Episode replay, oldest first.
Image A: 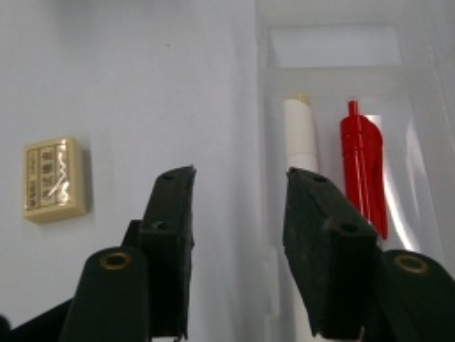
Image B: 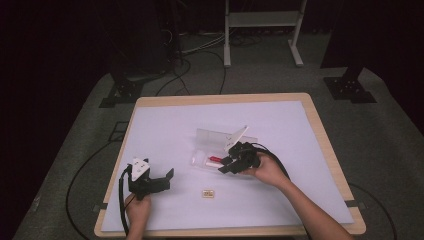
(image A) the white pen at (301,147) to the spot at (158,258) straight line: 9.8 cm.
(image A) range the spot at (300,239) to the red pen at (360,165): 7.6 cm.
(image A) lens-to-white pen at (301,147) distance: 15.8 cm.
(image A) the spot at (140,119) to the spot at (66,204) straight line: 5.2 cm.
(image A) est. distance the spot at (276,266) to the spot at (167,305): 8.2 cm.
